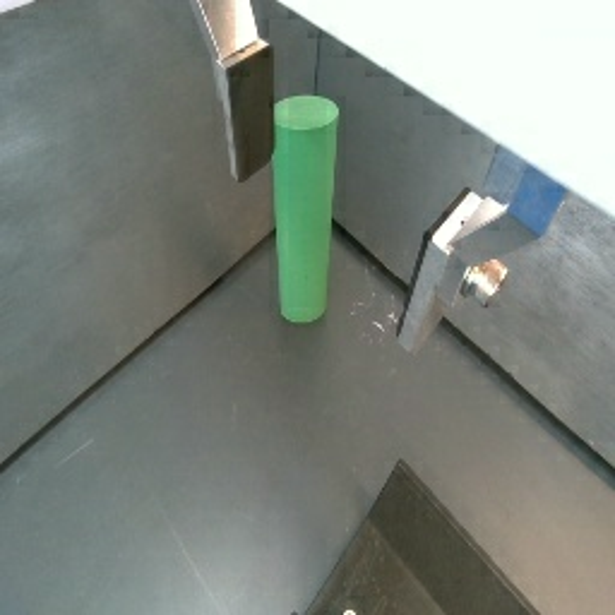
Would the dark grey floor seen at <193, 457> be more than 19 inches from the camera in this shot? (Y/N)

N

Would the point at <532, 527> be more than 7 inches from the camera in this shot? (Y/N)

Y

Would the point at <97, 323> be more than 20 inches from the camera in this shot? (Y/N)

N

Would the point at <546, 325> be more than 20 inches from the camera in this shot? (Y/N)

N

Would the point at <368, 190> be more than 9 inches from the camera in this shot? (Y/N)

Y

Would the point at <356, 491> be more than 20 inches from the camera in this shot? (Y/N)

N

